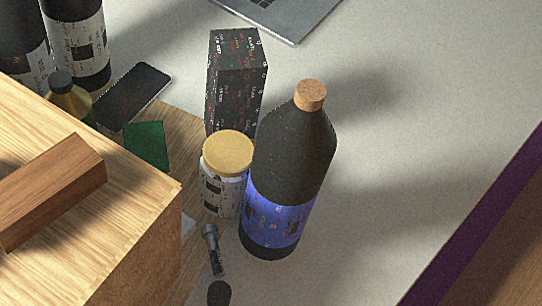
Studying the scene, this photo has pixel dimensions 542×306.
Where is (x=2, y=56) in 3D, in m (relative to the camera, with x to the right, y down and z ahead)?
(-0.358, -0.129, 0.718)

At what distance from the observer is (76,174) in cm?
51.0

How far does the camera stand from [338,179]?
874mm

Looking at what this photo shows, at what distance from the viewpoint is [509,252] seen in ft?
3.830

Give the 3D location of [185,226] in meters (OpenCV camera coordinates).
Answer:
(-0.118, 0.100, 0.762)

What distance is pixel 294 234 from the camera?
2.396 ft

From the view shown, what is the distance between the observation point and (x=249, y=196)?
690 mm

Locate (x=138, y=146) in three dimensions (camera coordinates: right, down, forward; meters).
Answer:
(-0.194, -0.009, 0.811)

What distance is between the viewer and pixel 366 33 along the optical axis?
1073 mm

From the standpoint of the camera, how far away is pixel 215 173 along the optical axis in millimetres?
715

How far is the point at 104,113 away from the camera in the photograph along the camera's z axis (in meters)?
0.870

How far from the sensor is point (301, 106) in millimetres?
554
